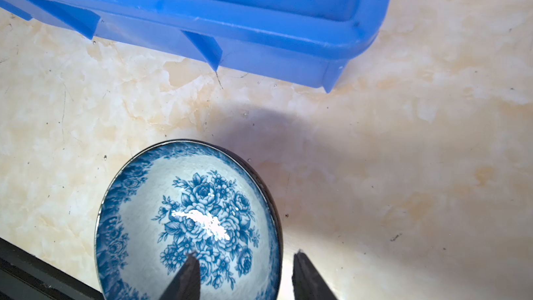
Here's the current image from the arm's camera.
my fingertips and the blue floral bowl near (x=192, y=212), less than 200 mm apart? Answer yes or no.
Yes
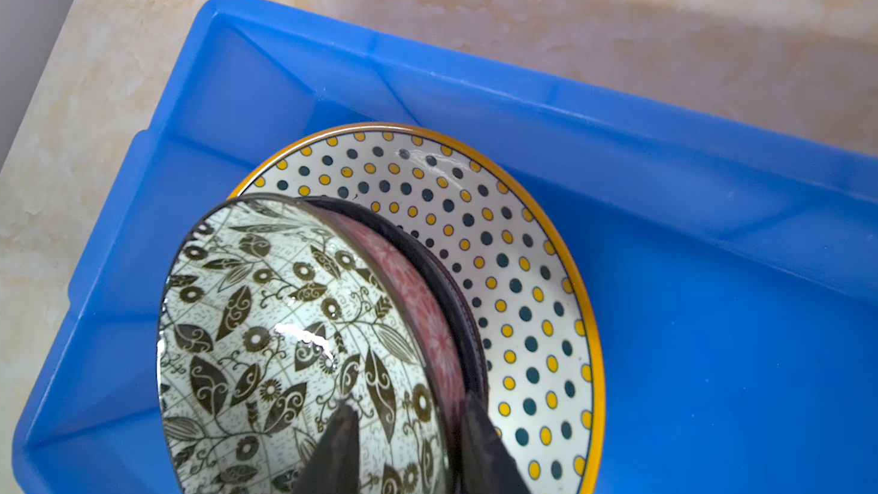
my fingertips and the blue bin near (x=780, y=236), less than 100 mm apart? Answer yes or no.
No
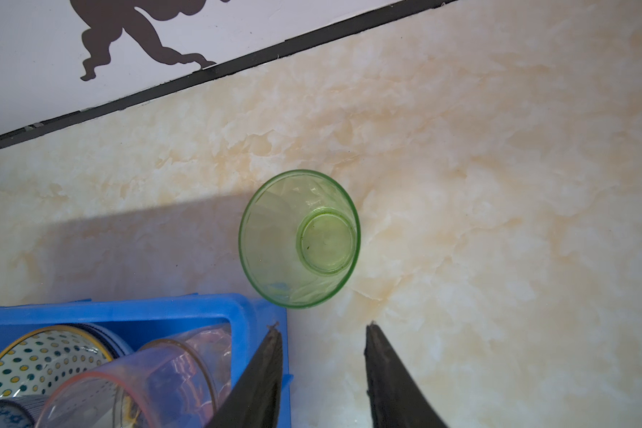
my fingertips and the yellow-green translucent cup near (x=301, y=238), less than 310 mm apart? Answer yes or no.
Yes
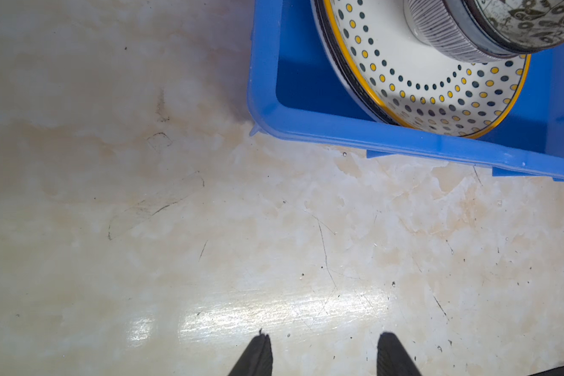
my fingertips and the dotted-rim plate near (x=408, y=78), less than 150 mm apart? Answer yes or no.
No
